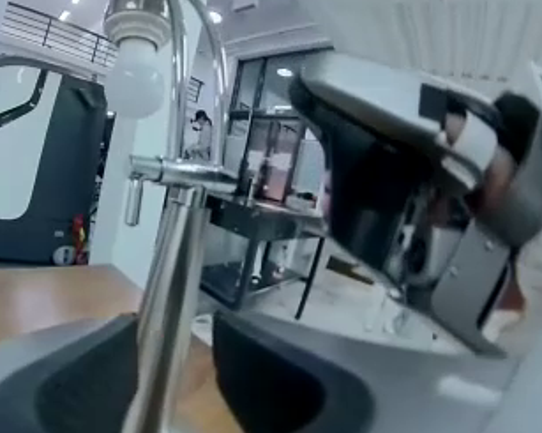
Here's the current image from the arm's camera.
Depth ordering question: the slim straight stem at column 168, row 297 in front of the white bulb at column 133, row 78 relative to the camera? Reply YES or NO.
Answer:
YES
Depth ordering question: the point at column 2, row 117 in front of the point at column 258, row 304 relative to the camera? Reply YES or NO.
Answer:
YES
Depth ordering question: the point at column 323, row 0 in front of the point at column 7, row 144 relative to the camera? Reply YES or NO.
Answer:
NO
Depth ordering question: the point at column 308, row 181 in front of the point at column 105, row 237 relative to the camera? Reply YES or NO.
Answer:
NO
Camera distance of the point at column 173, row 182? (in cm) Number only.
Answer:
10.1
